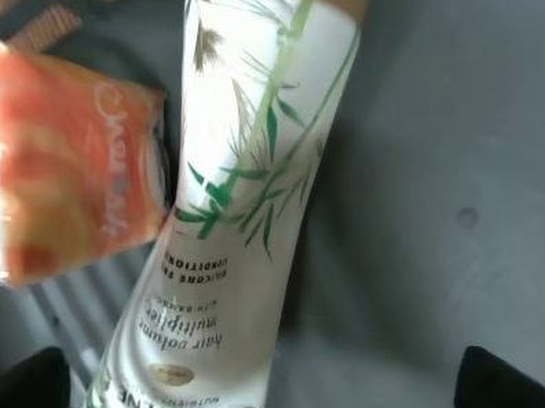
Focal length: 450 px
<question>how far sideways is the orange packet at pixel (x=35, y=166) from the tool tip
(in centimetres) Leave out the unit. Use signs: + is right.</question>
<answer>-4.8</answer>
<question>pointing line of jaws within 1.3 centimetres of the white Pantene bottle at pixel (x=247, y=201)
Write 1 for yes and 0 for no.</question>
<answer>0</answer>
<question>remaining gripper advance to the white Pantene bottle at pixel (x=247, y=201) (centimetres)? Leave out the unit.</question>
<answer>3.7</answer>
<question>find the forward offset of the orange packet at pixel (x=35, y=166) from the fingertips along the gripper's pointing direction
(in centimetres) Leave out the unit.</question>
<answer>2.3</answer>
